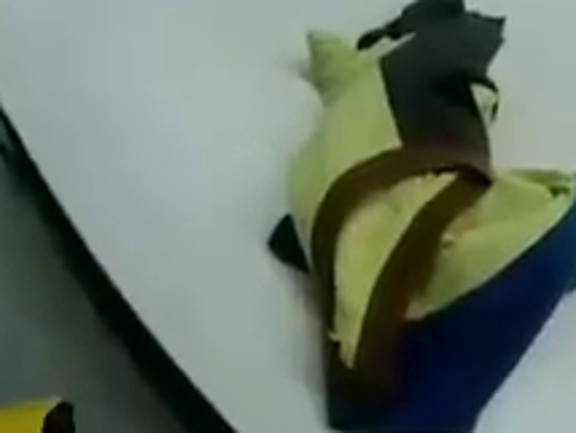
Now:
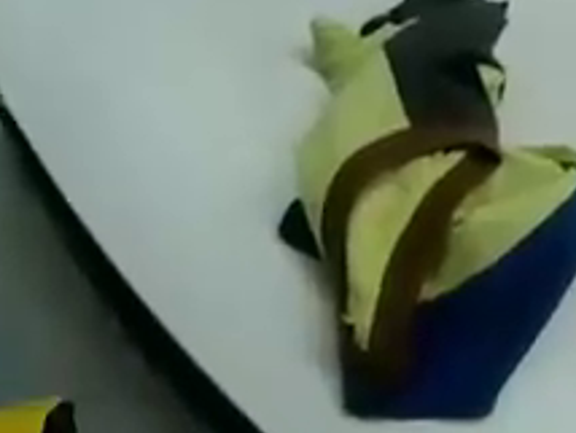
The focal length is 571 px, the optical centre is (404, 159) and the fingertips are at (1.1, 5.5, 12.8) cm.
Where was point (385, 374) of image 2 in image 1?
[371, 391]
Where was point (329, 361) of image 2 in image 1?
[315, 377]
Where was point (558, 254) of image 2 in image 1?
[544, 278]
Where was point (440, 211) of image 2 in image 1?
[429, 232]
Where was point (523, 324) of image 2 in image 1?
[507, 345]
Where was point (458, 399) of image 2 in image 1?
[443, 417]
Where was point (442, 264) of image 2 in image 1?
[430, 284]
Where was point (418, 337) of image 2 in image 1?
[404, 356]
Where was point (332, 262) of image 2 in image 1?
[320, 278]
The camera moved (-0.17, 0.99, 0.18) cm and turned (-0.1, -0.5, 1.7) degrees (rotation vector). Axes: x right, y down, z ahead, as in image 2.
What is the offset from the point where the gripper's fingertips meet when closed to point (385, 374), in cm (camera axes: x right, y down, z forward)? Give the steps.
In image 1: (371, 391)
Lens distortion: too large to triangulate
Depth by eye ≈ 24.7 cm
Right of the camera ≈ -0.9 cm
Down from the camera ≈ 9.8 cm
Offset = (right, down, depth) - fingertips = (-0.9, 9.8, 24.7) - (1.1, 5.5, 12.8) = (-2.0, 4.3, 11.9) cm
Would closing now pinch that exact spot? no
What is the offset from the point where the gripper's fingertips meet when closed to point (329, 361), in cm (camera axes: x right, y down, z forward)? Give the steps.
In image 1: (315, 377)
Lens distortion: too large to triangulate
Depth by eye ≈ 26.9 cm
Right of the camera ≈ -3.7 cm
Down from the camera ≈ 10.1 cm
Offset = (right, down, depth) - fingertips = (-3.7, 10.1, 26.9) - (1.1, 5.5, 12.8) = (-4.8, 4.6, 14.1) cm
Would closing now pinch that exact spot? no
